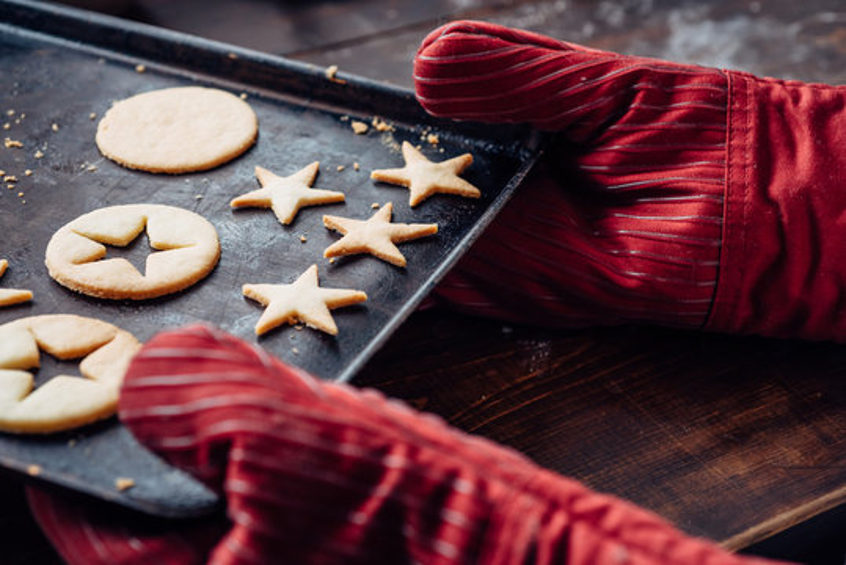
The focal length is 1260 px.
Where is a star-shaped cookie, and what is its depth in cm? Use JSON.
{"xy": [300, 303], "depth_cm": 55.5}
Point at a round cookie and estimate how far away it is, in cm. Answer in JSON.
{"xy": [120, 231], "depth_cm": 59.5}
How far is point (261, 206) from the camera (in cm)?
62.2
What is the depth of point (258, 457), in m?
0.445
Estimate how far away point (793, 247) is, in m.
0.565
